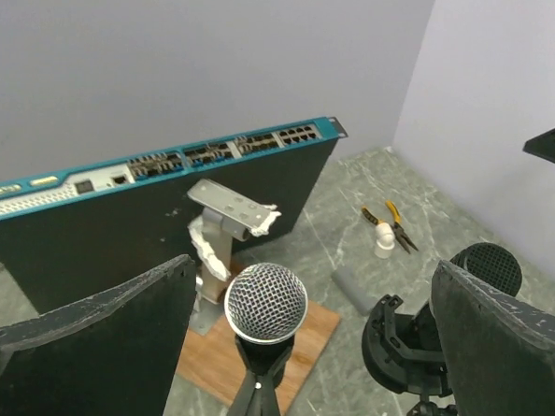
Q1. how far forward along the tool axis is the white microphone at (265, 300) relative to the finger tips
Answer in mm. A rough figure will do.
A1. roughly 38 mm

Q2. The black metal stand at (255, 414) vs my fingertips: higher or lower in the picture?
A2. lower

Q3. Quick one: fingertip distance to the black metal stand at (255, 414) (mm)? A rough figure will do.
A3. roughly 180 mm

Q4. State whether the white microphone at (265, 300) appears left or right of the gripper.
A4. left

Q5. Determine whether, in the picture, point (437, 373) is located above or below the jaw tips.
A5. below

